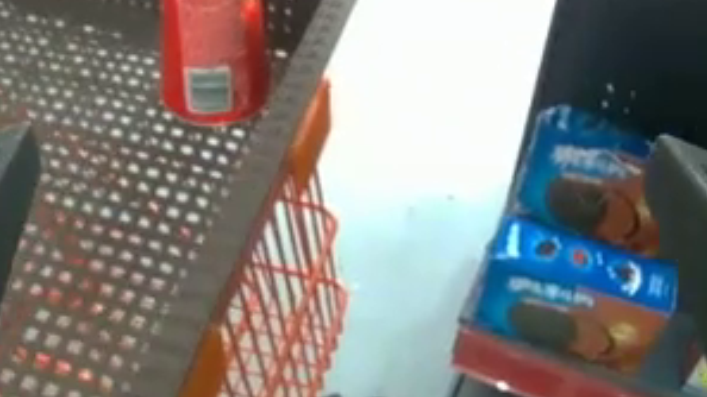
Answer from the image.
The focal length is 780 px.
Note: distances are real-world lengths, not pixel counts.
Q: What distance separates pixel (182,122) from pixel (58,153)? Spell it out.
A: Seven centimetres
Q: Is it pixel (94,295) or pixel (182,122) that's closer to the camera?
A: Pixel (94,295)
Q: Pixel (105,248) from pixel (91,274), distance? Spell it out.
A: Two centimetres
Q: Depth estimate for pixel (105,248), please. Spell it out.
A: Forty centimetres
